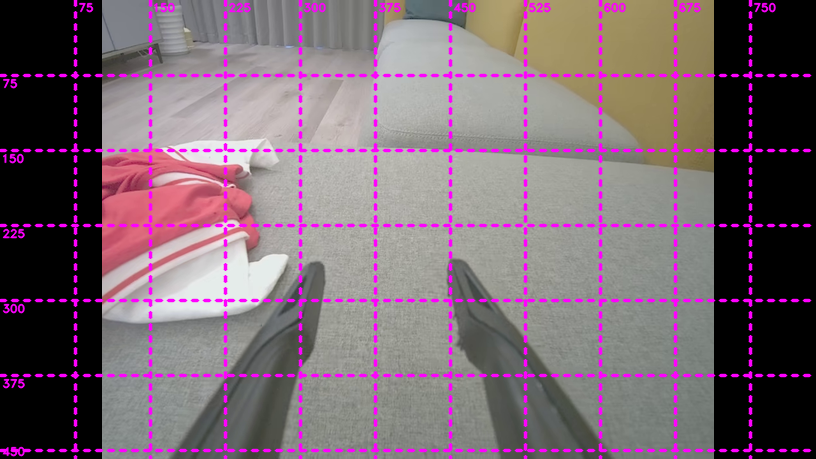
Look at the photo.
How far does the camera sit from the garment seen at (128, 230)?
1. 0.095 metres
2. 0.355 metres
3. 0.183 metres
3. 0.183 metres
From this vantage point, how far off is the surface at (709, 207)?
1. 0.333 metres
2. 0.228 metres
1. 0.333 metres
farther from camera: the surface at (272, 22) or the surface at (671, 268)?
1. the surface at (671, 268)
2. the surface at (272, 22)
2. the surface at (272, 22)
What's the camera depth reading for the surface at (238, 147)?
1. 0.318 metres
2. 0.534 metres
1. 0.318 metres
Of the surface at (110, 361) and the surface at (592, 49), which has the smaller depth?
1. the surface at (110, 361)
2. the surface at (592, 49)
1. the surface at (110, 361)
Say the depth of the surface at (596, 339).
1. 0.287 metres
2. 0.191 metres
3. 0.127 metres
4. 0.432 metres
2. 0.191 metres
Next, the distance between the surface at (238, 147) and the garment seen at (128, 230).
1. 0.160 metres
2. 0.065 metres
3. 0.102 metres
1. 0.160 metres
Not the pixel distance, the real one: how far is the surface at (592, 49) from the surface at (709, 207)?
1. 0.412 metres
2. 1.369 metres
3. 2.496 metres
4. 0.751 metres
4. 0.751 metres
